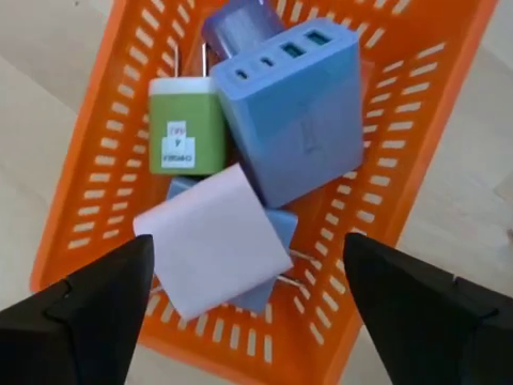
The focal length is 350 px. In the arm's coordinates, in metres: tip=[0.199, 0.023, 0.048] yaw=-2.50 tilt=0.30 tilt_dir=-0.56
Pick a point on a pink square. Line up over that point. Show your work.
Pink square: at (211, 241)
Spot straight below the gripper: (253, 242)
Gap right in the picture: about -0.015 m
Gap up in the picture: about 0.000 m
Picture right, in the arm's axes = (cos(yaw), sin(yaw)) = (cos(-2.50), sin(-2.50)) = (-0.801, -0.598)
Picture up, in the arm's axes = (-sin(yaw), cos(yaw)) = (0.598, -0.801)
Move = gap right * picture right + gap up * picture up = -0.015 * (-0.801, -0.598) + 0.000 * (0.598, -0.801) = (0.012, 0.009) m
Goal = tip + move = (0.199, 0.023) + (0.012, 0.009) = (0.211, 0.032) m
Length of the move = sqrt(0.012^2 + 0.009^2) = 0.015 m
Lined up to begin with (within 0.02 m)? 0.015 < 0.02, so yes
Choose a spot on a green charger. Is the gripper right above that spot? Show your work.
Green charger: at (186, 126)
Spot straight below the gripper: (253, 242)
Gap right in the picture: about -0.026 m
Gap up in the picture: about 0.041 m
Picture right, in the arm's axes = (cos(yaw), sin(yaw)) = (cos(-2.50), sin(-2.50)) = (-0.801, -0.598)
Picture up, in the arm's axes = (-sin(yaw), cos(yaw)) = (0.598, -0.801)
Move = gap right * picture right + gap up * picture up = -0.026 * (-0.801, -0.598) + 0.041 * (0.598, -0.801) = (0.045, -0.017) m
Goal = tip + move = (0.199, 0.023) + (0.045, -0.017) = (0.244, 0.006) m
Length of the move = sqrt(0.045^2 + (-0.017)^2) = 0.048 m
Lined up (within 0.02 m)? 0.048 >= 0.02, so no
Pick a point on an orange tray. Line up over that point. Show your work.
Orange tray: at (93, 203)
Spot straight below the gripper: (253, 242)
Gap right in the picture: about -0.060 m
Gap up in the picture: about 0.012 m
Picture right, in the arm's axes = (cos(yaw), sin(yaw)) = (cos(-2.50), sin(-2.50)) = (-0.801, -0.598)
Picture up, in the arm's axes = (-sin(yaw), cos(yaw)) = (0.598, -0.801)
Move = gap right * picture right + gap up * picture up = -0.060 * (-0.801, -0.598) + 0.012 * (0.598, -0.801) = (0.055, 0.026) m
Goal = tip + move = (0.199, 0.023) + (0.055, 0.026) = (0.254, 0.049) m
Length of the move = sqrt(0.055^2 + 0.026^2) = 0.061 m
Lined up to begin with (within 0.02 m)? 0.061 >= 0.02, so no
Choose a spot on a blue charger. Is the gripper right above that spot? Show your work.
Blue charger: at (296, 96)
Spot straight below the gripper: (253, 242)
Gap right in the picture: about 0.012 m
Gap up in the picture: about 0.047 m
Picture right, in the arm's axes = (cos(yaw), sin(yaw)) = (cos(-2.50), sin(-2.50)) = (-0.801, -0.598)
Picture up, in the arm's axes = (-sin(yaw), cos(yaw)) = (0.598, -0.801)
Move = gap right * picture right + gap up * picture up = 0.012 * (-0.801, -0.598) + 0.047 * (0.598, -0.801) = (0.018, -0.045) m
Goal = tip + move = (0.199, 0.023) + (0.018, -0.045) = (0.217, -0.022) m
Length of the move = sqrt(0.018^2 + (-0.045)^2) = 0.048 m
Lined up (within 0.02 m)? 0.048 >= 0.02, so no
